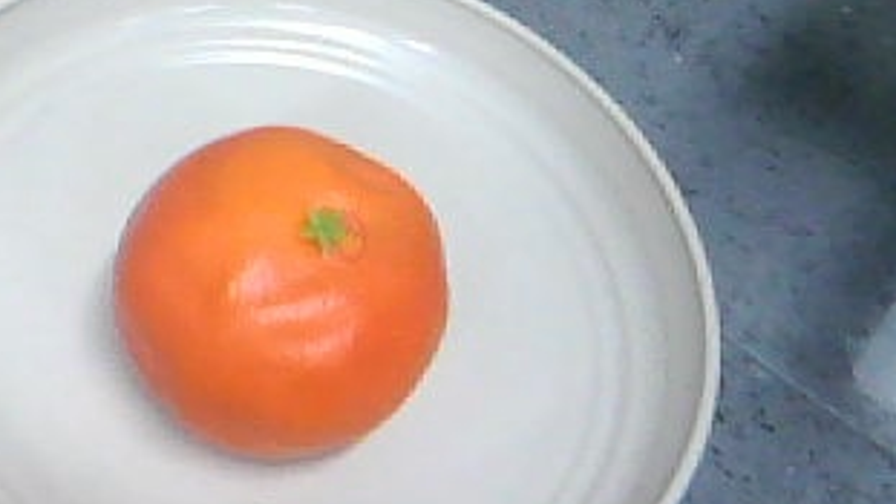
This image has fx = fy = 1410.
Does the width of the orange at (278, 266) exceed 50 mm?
Yes.
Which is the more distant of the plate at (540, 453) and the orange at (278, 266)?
The plate is farther.
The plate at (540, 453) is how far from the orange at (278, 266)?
~3 in
